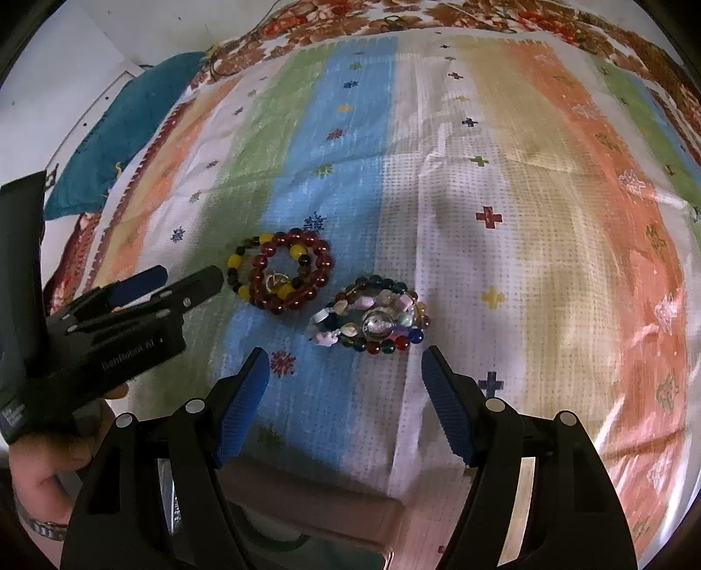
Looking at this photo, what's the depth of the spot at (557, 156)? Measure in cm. approximately 17.0cm
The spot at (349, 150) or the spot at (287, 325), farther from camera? the spot at (349, 150)
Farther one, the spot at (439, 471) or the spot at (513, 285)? the spot at (513, 285)
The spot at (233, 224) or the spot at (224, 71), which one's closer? the spot at (233, 224)
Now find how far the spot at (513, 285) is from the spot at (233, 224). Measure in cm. approximately 25.6cm
